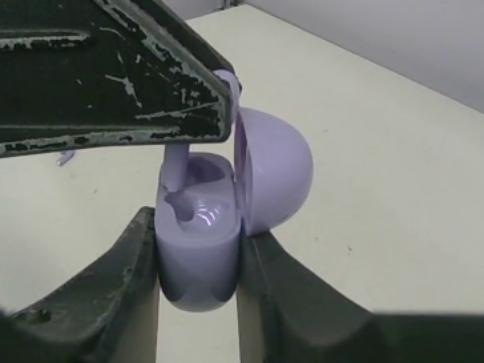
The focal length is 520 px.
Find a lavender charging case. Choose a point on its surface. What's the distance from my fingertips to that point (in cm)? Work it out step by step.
Where the fingertips would meet: at (200, 220), depth ≈ 14.9 cm
Lavender charging case: at (208, 201), depth ≈ 12.6 cm
Ahead = object depth - fingertip depth = 12.6 - 14.9 = -2.3 cm
Right of the fingertips ≈ 0.2 cm
Down from the fingertips ≈ -0.7 cm
Total distance = √(ahead² + right² + down²) = √((-2.3)² + 0.2² + (-0.7)²) = 2.4 cm
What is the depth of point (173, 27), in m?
0.130
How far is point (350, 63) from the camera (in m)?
0.709
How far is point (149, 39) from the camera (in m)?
0.108
